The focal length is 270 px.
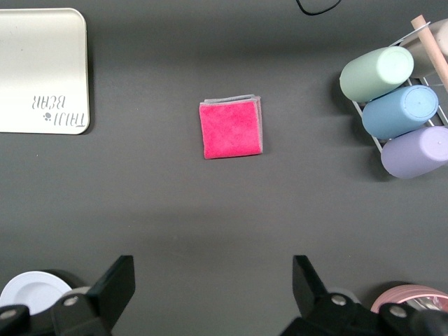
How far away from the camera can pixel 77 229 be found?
65.1 centimetres

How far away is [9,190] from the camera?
0.66 metres

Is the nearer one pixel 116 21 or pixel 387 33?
pixel 387 33

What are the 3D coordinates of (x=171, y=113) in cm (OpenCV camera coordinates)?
(-11.9, -11.9, 58.5)

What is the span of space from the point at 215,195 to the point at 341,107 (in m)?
0.32

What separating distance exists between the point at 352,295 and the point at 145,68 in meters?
0.67

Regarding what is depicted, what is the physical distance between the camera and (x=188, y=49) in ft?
1.85

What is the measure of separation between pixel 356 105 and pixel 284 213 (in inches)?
10.29

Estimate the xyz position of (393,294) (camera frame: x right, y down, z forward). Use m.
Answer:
(0.337, 0.253, 0.541)

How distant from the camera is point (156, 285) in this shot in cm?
64.3

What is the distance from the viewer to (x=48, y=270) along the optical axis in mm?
678

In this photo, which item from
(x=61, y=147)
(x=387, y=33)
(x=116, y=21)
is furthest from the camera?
(x=61, y=147)

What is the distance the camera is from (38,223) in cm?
66.3

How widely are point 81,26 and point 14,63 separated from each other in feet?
0.60

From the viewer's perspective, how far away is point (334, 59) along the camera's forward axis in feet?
1.74

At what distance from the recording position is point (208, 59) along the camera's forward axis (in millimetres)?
561

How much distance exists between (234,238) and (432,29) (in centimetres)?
49.6

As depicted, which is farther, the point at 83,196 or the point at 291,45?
the point at 83,196

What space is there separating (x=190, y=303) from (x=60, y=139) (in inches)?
19.30

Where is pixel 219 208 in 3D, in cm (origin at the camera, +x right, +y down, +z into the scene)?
(-1.5, 8.8, 59.9)

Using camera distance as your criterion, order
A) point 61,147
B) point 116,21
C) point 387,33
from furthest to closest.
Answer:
point 61,147 → point 116,21 → point 387,33

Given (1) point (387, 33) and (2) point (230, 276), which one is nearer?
(1) point (387, 33)

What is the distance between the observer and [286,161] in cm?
56.7
